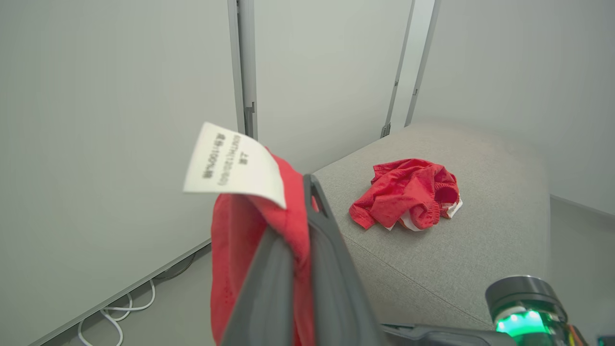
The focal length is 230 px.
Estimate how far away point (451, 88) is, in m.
1.240
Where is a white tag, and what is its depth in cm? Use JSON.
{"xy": [233, 165], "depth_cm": 6.6}
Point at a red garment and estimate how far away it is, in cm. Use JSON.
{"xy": [413, 183], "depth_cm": 45.0}
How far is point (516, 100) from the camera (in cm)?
106.0
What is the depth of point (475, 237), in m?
0.438
